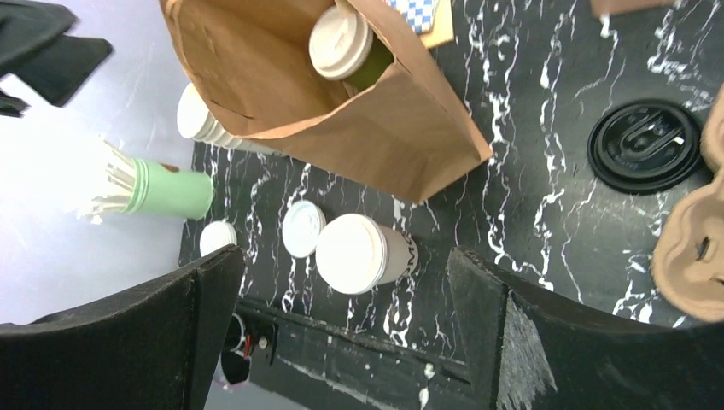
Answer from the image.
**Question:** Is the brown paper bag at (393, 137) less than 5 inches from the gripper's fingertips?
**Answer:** no

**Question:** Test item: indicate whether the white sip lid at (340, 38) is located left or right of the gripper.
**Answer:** left

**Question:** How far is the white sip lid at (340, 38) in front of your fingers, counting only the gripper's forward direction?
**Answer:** approx. 34.9 centimeters

